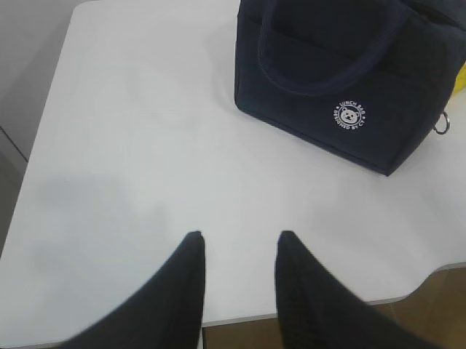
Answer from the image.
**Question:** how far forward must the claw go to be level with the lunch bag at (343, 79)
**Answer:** roughly 10.0 in

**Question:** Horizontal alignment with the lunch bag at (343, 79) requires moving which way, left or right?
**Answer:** right

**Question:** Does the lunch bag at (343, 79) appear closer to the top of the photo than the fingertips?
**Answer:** yes

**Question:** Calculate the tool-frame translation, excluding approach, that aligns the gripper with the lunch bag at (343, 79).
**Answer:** 4.0 in right and 1.0 in up

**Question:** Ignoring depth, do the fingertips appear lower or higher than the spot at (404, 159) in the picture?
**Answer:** lower

